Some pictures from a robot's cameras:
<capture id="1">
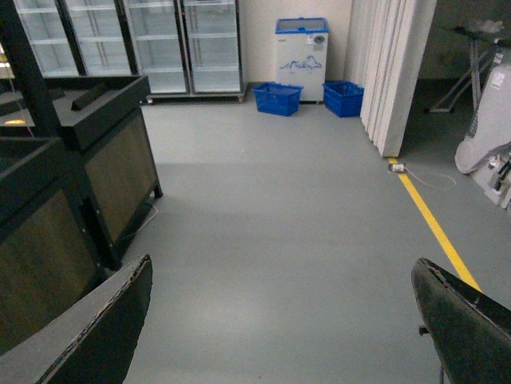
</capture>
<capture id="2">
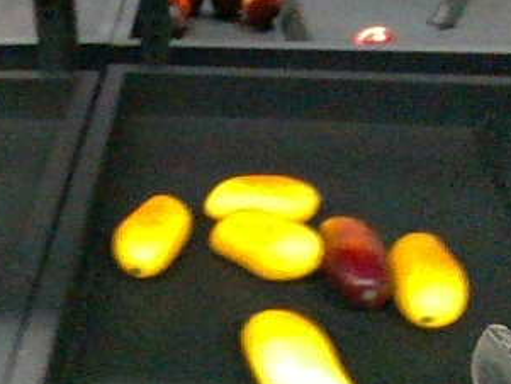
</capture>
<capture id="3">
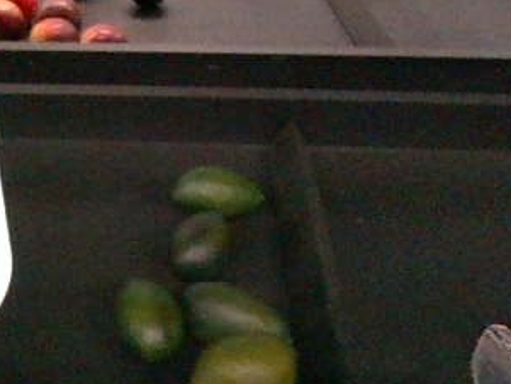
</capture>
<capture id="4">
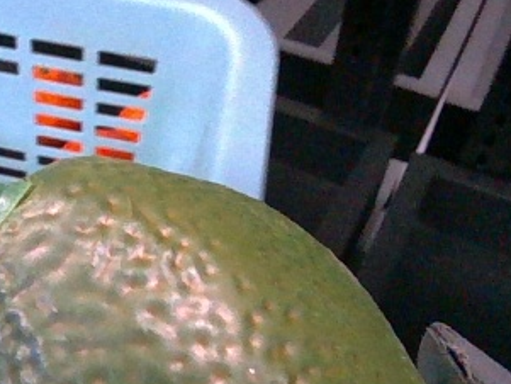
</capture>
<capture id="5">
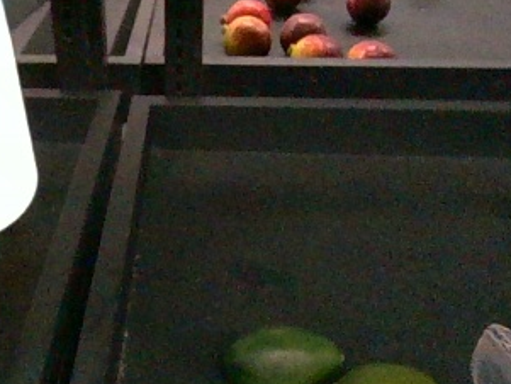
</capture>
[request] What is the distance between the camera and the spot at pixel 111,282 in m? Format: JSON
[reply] {"estimate_m": 0.598}
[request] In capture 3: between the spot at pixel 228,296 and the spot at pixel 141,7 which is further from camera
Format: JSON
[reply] {"estimate": "spot at pixel 141,7"}
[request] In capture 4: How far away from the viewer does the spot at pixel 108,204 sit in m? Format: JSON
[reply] {"estimate_m": 0.073}
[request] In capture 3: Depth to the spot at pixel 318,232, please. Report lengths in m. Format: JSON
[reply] {"estimate_m": 0.625}
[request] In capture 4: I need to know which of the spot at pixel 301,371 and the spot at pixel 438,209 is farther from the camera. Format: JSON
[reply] {"estimate": "spot at pixel 438,209"}
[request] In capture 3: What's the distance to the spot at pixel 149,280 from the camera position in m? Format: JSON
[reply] {"estimate_m": 0.605}
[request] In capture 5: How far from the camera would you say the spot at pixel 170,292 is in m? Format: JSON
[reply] {"estimate_m": 0.666}
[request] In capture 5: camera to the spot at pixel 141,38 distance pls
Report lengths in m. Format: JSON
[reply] {"estimate_m": 1.057}
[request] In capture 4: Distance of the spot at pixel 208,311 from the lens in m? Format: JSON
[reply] {"estimate_m": 0.067}
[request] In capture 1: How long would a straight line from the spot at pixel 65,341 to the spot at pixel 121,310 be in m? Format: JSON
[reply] {"estimate_m": 0.017}
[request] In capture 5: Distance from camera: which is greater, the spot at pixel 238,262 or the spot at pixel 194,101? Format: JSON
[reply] {"estimate": "spot at pixel 194,101"}
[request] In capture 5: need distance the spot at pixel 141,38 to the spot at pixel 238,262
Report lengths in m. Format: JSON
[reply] {"estimate_m": 0.493}
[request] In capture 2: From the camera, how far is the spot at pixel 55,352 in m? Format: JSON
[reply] {"estimate_m": 0.521}
